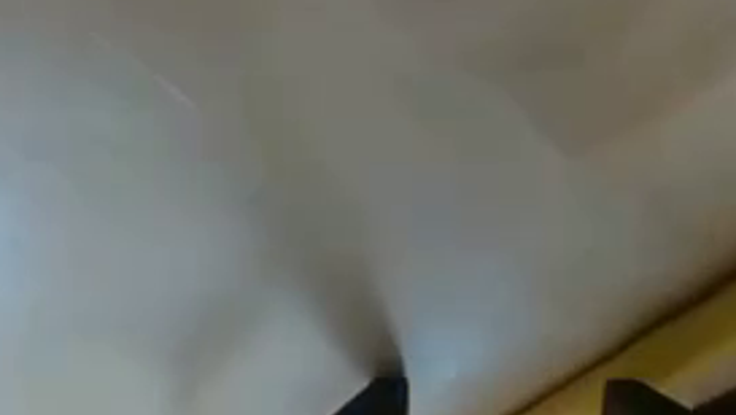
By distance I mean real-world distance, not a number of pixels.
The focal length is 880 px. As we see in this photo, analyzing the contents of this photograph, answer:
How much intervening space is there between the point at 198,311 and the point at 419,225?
0.023 m

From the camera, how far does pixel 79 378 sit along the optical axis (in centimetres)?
9.0

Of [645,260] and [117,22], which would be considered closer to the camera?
[117,22]

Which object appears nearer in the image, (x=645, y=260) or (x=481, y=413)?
(x=645, y=260)

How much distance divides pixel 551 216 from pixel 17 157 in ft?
0.153

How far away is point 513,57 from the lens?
6.5cm

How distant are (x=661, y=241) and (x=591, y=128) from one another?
2.2 centimetres

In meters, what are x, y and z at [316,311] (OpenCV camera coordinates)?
(-0.005, 0.011, 0.088)

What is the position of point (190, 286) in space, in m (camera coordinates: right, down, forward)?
(-0.016, 0.007, 0.081)

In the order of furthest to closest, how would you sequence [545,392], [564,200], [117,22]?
[545,392]
[564,200]
[117,22]

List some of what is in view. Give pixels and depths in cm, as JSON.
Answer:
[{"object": "yellow pencil", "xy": [683, 351], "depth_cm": 10.1}]

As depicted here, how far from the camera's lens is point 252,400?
101 mm

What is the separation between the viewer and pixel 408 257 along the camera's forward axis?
83 millimetres

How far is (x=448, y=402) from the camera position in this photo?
0.362 ft

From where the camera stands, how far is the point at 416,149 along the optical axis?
0.235ft

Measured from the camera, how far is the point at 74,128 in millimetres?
64

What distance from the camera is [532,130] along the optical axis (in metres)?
0.072

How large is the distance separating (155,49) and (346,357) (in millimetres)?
47
